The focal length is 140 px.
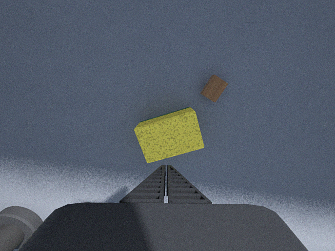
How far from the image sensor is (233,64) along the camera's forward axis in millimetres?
198

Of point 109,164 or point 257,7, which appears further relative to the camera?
point 109,164

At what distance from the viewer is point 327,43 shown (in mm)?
190

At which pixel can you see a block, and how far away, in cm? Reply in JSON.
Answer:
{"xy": [214, 88], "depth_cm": 19.6}

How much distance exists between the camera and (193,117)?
0.593 ft

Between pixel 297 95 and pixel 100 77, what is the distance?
0.295 m

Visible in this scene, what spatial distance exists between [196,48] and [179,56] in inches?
1.00

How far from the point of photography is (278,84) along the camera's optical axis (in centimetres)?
20.5

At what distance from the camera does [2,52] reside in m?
0.197

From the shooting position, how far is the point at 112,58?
0.198 metres

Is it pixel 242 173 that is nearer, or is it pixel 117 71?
pixel 117 71

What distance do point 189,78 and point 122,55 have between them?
0.329 ft

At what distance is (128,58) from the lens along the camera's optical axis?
7.79 inches

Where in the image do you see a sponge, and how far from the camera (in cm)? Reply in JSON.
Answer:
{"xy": [169, 135], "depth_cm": 18.8}

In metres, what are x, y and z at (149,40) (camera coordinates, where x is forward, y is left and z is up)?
(0.191, 0.025, 0.117)

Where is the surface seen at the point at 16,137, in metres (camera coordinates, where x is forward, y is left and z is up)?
(0.233, 0.251, -0.020)

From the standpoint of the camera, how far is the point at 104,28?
188mm

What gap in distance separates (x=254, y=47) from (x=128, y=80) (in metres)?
0.183
